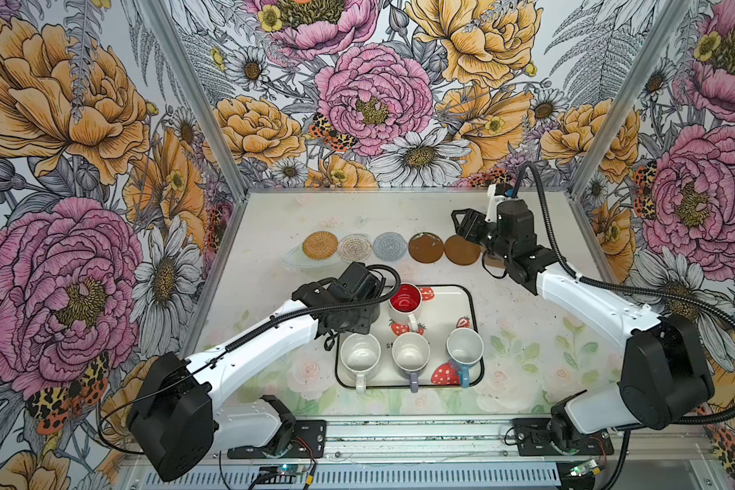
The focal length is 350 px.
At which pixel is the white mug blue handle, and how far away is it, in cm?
(460, 342), 80.1 cm
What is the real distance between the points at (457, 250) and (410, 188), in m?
0.336
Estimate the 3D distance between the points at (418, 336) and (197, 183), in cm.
76.0
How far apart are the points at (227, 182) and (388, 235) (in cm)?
58.6
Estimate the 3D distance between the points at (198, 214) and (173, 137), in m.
0.228
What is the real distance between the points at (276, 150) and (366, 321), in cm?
70.2
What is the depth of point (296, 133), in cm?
111.1
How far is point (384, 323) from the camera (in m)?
0.928
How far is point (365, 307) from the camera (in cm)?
75.1
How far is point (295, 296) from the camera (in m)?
0.575
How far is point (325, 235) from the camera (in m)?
1.110
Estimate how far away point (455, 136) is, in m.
1.126
